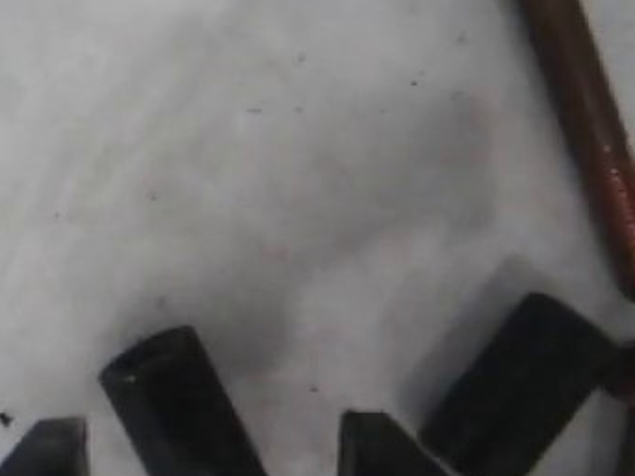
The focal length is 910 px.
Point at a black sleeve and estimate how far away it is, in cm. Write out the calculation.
Position in the image: (190, 443)
Edges: (145, 468), (239, 419)
Apparent span = √((239 - 145)² + (468 - 419)²) = 106 px
Actual span ≈ 1.6 cm
Distance = focal length × actual span / apparent span = 910 × 1.6 / 106 = 13.7 cm
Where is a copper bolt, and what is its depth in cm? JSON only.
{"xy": [578, 116], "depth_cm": 14.6}
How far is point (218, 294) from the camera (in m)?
0.146
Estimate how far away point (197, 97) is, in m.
0.142
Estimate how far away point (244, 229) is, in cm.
14.5
